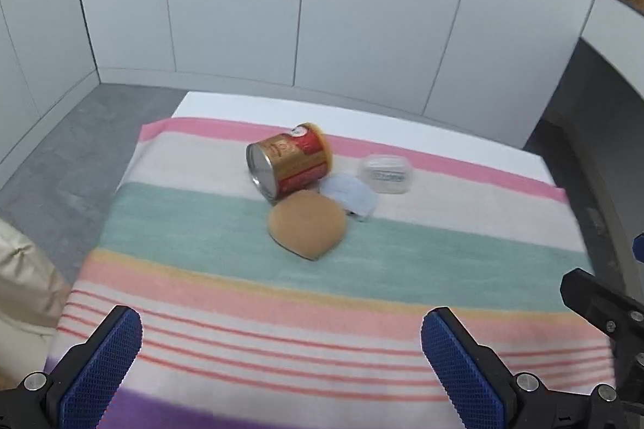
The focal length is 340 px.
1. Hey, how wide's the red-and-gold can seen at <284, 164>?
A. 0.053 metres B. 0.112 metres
A. 0.053 metres
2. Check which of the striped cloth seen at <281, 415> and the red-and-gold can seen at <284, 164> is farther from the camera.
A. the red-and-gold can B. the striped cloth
A. the red-and-gold can
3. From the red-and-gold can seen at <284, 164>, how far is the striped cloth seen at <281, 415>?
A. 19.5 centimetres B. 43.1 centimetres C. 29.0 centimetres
A. 19.5 centimetres
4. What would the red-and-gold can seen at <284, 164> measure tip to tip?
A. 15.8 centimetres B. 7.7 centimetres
B. 7.7 centimetres
